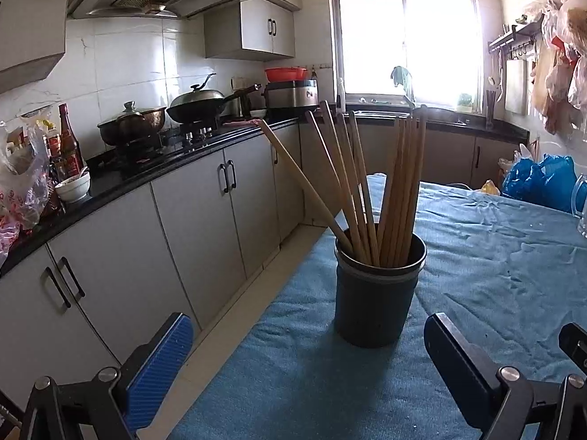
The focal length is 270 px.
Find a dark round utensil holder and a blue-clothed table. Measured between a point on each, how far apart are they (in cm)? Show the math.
Dark round utensil holder: at (377, 292), depth ≈ 21.4 cm
Blue-clothed table: at (512, 267), depth ≈ 34.2 cm
Difference across the image ≈ 26.5 cm
Depth difference = 34.2 - 21.4 = 12.8 cm
Total distance = √(difference across the image² + depth difference²) = √(26.5² + 12.8²) = 29.4 cm
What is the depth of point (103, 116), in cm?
91.5
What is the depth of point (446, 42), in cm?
148.6
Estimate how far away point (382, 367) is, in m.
0.229
